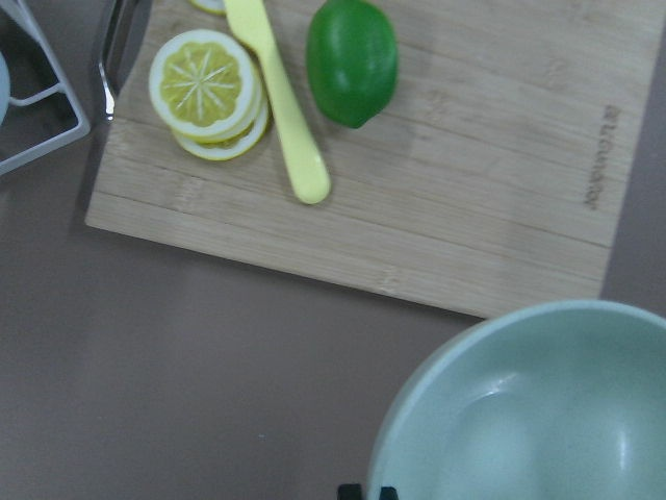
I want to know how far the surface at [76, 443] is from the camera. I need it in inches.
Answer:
11.6 inches
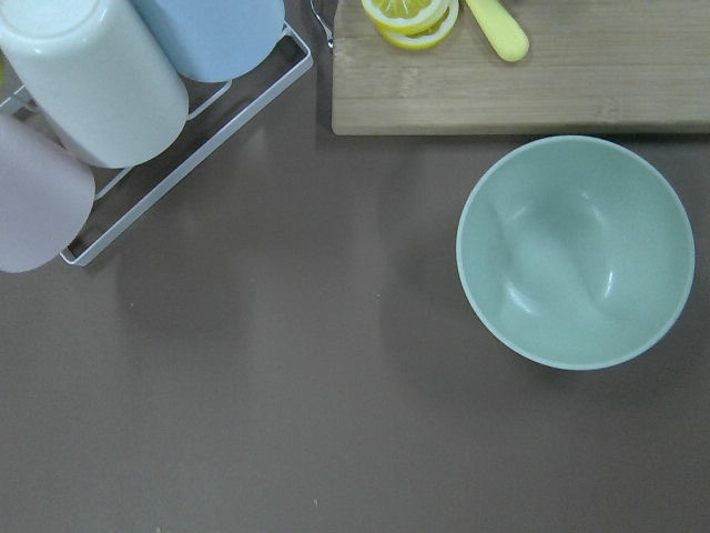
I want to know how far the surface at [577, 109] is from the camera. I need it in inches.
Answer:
13.8 inches
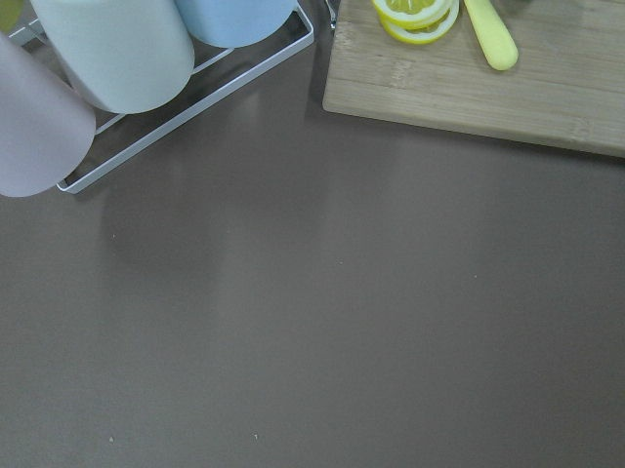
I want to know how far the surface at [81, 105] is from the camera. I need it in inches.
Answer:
10.3 inches
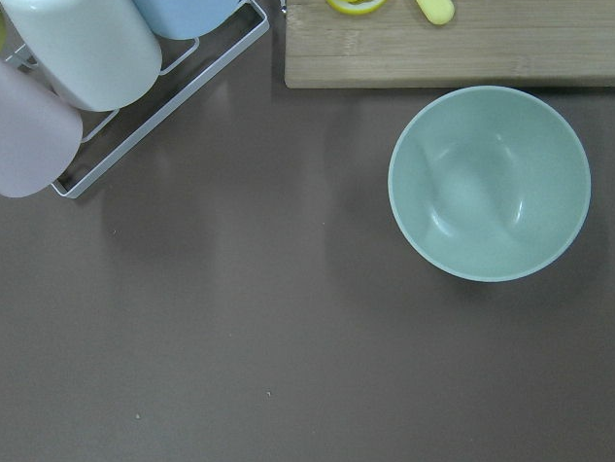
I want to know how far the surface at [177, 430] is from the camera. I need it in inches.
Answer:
14.5 inches
